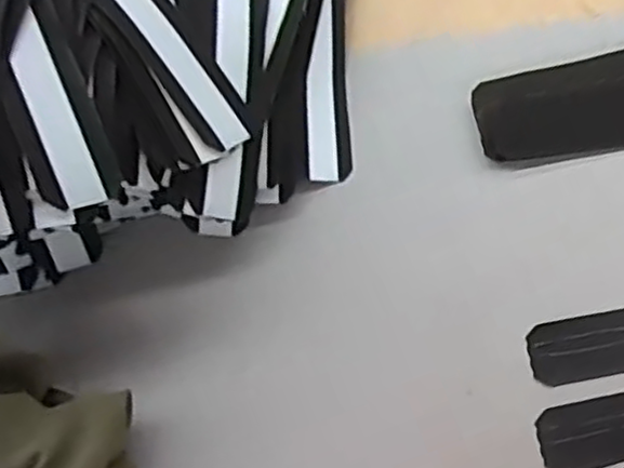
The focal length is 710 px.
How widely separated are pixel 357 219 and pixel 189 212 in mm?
83

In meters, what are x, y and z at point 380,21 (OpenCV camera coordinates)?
(0.043, -0.123, 0.431)

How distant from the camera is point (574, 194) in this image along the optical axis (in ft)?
1.189

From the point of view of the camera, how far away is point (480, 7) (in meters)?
0.420

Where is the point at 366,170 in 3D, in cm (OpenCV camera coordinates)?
(3.2, -3.4, 40.0)

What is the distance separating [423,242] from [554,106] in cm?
10.6

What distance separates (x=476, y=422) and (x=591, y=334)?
0.073m

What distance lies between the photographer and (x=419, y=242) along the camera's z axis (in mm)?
375

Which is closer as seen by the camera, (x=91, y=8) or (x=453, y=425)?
(x=453, y=425)

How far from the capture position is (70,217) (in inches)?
13.43

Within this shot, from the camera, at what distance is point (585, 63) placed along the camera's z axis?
38.8 centimetres

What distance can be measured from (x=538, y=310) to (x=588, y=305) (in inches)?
1.04

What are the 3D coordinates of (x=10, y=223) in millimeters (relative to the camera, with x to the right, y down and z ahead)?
(-118, -2, 337)

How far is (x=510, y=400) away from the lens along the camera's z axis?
32.9 cm

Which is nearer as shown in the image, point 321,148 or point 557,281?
point 557,281

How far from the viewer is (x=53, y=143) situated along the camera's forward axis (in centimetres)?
34.0

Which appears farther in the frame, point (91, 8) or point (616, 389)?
point (91, 8)

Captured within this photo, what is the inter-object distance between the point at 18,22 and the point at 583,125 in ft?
0.875

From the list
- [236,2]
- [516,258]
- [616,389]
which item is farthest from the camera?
[236,2]

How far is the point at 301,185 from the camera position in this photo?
39.7cm

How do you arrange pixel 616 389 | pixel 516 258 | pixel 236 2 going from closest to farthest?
pixel 616 389 < pixel 516 258 < pixel 236 2

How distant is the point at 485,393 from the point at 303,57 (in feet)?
0.680

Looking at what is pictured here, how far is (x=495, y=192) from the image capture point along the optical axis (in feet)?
1.225
